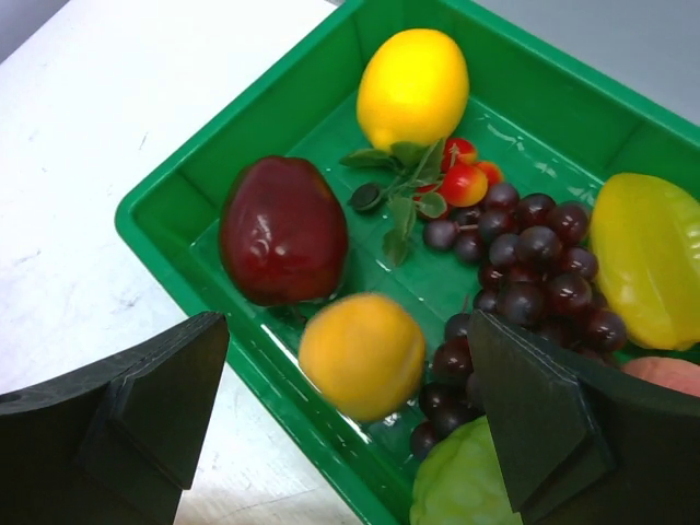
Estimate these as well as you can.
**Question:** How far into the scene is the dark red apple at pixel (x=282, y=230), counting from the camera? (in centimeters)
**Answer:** 21.8 centimeters

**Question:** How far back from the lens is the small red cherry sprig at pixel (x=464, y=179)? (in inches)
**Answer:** 9.6 inches

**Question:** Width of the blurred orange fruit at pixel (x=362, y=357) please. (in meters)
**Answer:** 0.060 meters

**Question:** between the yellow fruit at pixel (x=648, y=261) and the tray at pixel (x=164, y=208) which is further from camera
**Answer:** the tray

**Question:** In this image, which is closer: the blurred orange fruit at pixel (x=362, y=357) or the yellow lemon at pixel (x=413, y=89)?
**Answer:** the blurred orange fruit

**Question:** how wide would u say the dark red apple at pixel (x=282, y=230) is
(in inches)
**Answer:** 2.7 inches

